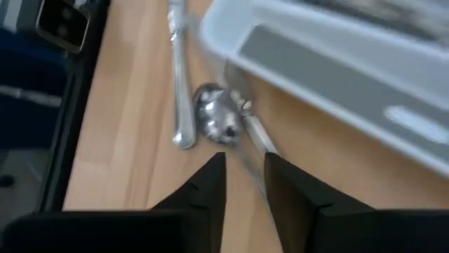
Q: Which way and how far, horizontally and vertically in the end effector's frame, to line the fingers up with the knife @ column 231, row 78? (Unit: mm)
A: left by 4mm, then up by 25mm
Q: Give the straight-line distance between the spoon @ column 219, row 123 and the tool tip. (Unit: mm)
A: around 95mm
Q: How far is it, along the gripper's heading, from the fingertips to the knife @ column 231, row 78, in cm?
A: around 11.0cm
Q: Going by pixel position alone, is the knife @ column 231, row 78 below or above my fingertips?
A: above
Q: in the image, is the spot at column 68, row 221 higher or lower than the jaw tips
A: lower
